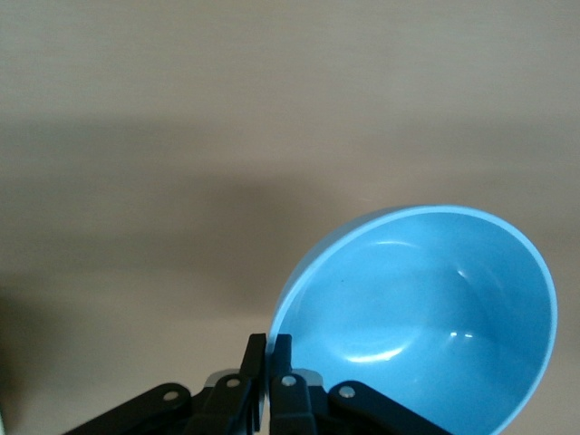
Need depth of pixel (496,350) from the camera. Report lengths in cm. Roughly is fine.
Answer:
~17 centimetres.
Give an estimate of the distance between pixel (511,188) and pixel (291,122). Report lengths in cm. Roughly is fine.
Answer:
~22 centimetres.
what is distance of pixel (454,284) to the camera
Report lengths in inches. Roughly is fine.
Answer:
~7 inches.
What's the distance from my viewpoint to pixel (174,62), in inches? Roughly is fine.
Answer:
~11 inches.
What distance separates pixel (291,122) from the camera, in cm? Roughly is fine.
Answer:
~29 centimetres.
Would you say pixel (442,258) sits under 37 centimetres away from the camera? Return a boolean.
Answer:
True
